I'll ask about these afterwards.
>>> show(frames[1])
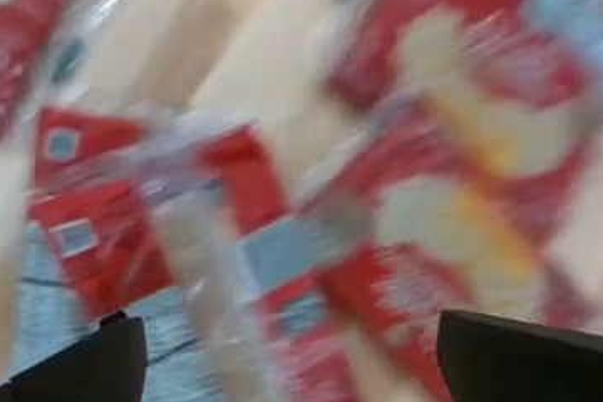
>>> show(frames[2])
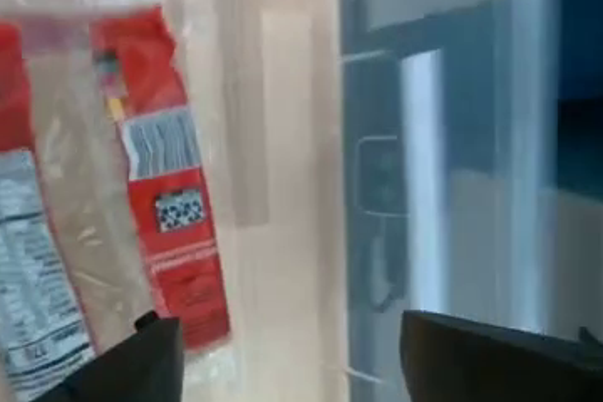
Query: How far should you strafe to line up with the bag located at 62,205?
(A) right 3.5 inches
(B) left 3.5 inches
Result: B
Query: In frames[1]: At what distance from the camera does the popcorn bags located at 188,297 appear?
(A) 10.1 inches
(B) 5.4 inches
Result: A
